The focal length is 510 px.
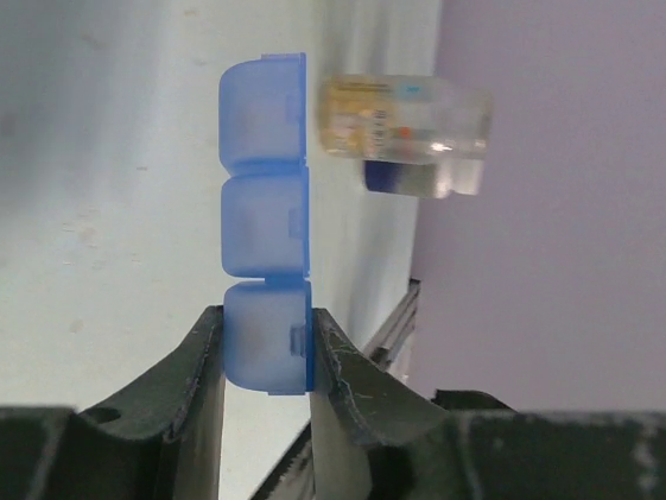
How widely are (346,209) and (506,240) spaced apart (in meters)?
0.403

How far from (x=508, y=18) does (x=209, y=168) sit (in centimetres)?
59.0

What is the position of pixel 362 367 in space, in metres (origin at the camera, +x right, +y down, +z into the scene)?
(0.006, 0.023, 0.101)

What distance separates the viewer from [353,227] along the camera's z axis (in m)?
0.419

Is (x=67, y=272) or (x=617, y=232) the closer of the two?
(x=67, y=272)

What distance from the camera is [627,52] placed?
0.636 meters

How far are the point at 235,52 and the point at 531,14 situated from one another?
565 millimetres

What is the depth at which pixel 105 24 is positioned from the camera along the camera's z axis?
0.142 metres

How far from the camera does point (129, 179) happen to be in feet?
0.531

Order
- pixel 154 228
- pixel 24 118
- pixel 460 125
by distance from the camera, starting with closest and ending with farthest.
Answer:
pixel 24 118, pixel 154 228, pixel 460 125

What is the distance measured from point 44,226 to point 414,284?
0.678m

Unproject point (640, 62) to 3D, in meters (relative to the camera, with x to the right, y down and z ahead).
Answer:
(0.356, -0.218, 0.635)

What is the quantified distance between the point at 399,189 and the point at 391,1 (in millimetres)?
158

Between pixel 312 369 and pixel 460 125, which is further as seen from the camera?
pixel 460 125

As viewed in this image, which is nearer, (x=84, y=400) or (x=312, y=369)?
(x=312, y=369)

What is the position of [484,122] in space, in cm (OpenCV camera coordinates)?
(8.2, -6.9, 28.9)

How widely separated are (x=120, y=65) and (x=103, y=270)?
64mm

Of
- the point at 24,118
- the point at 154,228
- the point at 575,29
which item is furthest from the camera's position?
the point at 575,29

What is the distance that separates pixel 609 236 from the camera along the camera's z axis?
68.5cm

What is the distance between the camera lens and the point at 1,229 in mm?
120

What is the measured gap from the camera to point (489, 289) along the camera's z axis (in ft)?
2.458

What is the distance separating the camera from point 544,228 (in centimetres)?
70.8

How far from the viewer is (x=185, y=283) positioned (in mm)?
202
